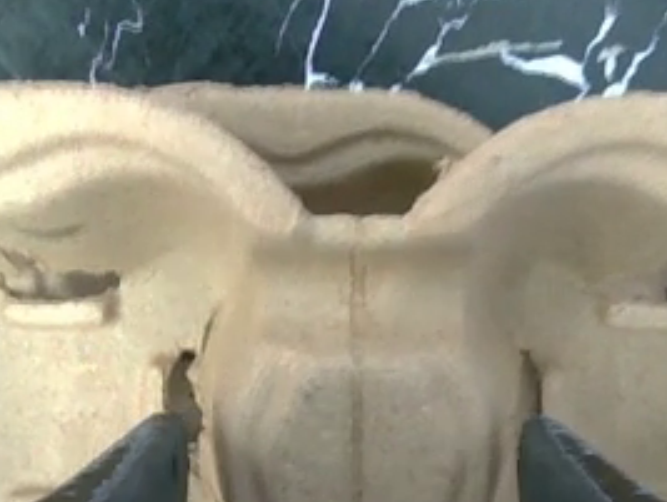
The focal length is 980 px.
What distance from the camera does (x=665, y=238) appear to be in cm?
15.1

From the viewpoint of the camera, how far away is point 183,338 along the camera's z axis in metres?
0.177

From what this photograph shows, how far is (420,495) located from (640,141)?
2.32 inches

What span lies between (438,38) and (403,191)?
8.2 cm

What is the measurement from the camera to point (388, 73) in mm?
244

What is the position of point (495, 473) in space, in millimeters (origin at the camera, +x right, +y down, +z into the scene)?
(24, 33, 144)

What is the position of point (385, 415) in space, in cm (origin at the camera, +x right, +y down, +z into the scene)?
(0.7, 2.3, 13.8)

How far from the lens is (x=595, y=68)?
9.69 inches

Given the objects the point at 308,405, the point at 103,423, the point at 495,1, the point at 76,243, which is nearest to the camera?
the point at 308,405

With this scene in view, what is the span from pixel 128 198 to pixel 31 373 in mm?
51

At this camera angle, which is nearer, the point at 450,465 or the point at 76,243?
the point at 450,465

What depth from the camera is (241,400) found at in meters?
0.140

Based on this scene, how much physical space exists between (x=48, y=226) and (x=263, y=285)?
35 mm

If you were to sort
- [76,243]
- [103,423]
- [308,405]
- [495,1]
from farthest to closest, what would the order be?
1. [495,1]
2. [103,423]
3. [76,243]
4. [308,405]

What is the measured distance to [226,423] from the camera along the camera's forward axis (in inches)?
5.57

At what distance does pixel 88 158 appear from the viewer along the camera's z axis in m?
0.138

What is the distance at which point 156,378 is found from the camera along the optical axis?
0.177m

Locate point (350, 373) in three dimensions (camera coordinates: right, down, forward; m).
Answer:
(0.003, 0.017, 0.137)

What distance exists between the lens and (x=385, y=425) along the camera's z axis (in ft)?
0.453

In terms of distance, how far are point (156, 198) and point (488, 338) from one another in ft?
0.182

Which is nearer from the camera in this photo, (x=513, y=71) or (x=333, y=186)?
(x=333, y=186)

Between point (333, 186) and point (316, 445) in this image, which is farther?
point (333, 186)

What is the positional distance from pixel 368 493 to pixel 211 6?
0.144m
